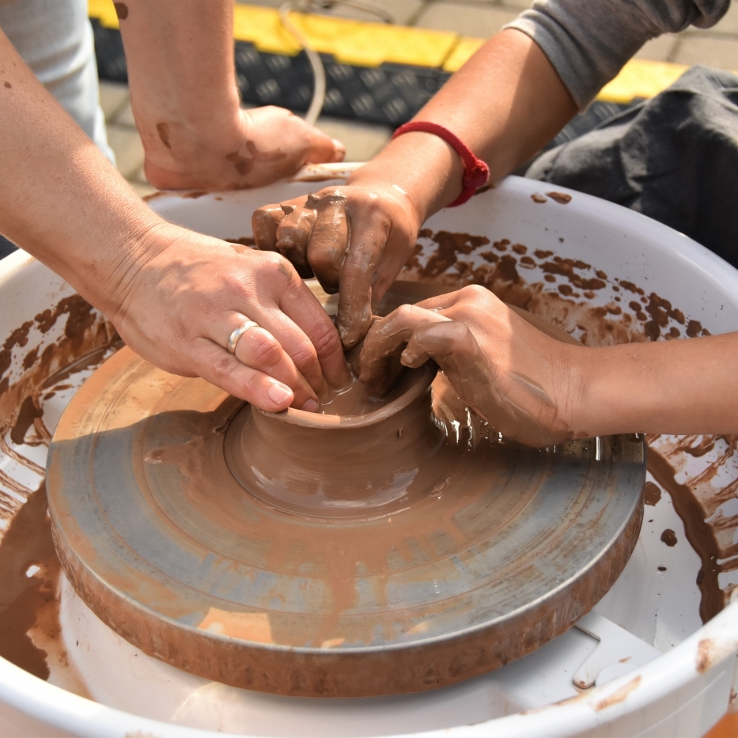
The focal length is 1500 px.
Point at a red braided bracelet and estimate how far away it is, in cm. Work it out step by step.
Position in the image: (465, 154)
Edge pixels: (411, 121), (483, 185)
Size in pixels = sqrt((483 - 411)^2 + (185 - 121)^2) = 96 px
Real size ≈ 5.5 cm
Distance = focal length * real size / size in pixels = 1500 * 5.5 / 96 = 85.9 cm
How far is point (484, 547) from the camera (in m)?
0.70
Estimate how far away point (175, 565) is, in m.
0.70
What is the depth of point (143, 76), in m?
0.86
